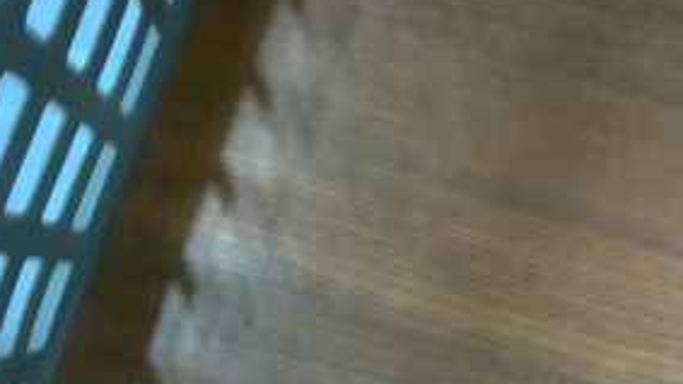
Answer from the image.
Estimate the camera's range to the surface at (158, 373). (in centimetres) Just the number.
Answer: 27.6
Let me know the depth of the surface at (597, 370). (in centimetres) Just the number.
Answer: 25.9
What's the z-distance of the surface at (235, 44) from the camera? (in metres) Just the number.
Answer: 0.294
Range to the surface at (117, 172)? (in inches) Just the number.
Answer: 11.0
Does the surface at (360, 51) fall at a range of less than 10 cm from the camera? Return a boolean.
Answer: False
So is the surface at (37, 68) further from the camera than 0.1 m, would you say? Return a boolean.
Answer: True
